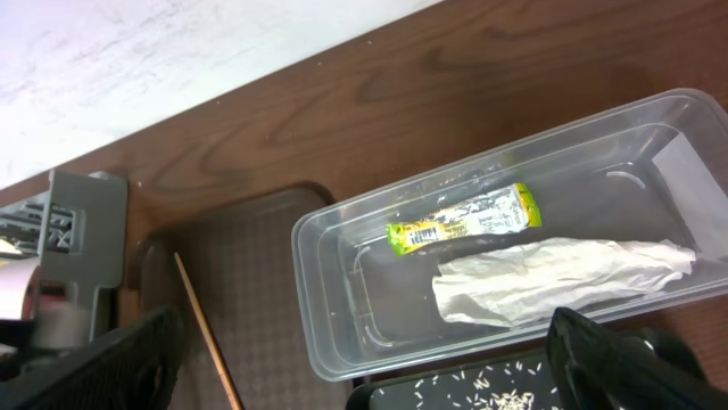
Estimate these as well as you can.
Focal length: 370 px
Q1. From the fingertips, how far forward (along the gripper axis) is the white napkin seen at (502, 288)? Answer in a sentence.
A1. The along-axis distance from the fingertips to the white napkin seen at (502, 288) works out to 0.189 meters.

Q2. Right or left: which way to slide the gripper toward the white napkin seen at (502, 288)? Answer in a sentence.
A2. To line up with the white napkin seen at (502, 288), the gripper must shift right.

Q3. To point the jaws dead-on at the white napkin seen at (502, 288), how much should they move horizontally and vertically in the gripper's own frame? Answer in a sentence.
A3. It's 0.121 meters right and 0.129 meters down in the gripper's frame.

